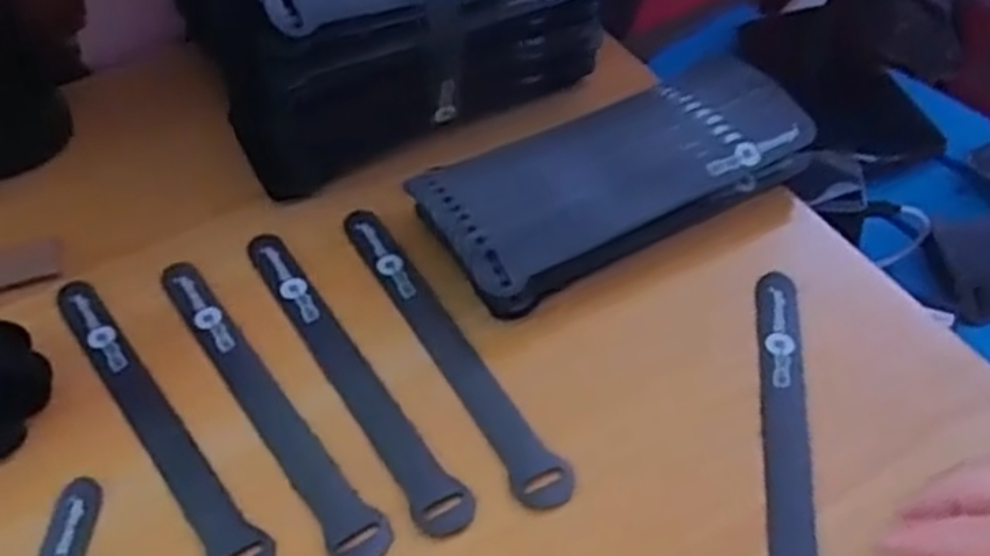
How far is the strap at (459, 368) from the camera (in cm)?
47.9
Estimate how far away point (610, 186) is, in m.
0.501
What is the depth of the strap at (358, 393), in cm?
47.1
